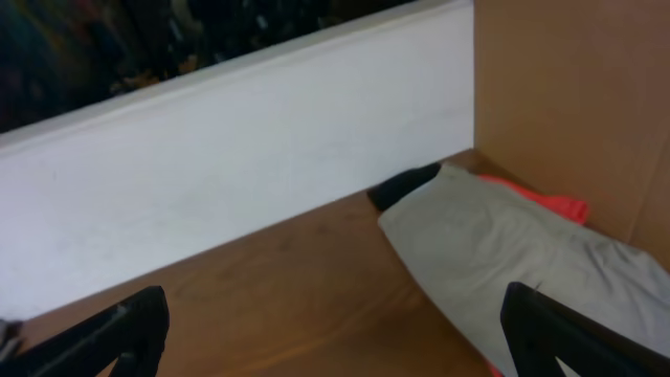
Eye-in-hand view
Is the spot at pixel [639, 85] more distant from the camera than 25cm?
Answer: yes
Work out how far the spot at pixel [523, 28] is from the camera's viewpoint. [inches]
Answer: The spot at pixel [523, 28] sits about 23.0in away.
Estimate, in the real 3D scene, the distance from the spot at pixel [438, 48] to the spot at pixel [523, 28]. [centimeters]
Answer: Close to 16.3cm.
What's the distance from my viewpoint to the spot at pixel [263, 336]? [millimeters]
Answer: Maybe 578mm.
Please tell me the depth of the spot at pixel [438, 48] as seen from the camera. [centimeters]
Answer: 70.2cm.
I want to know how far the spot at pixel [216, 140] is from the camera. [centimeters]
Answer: Around 65.9cm.
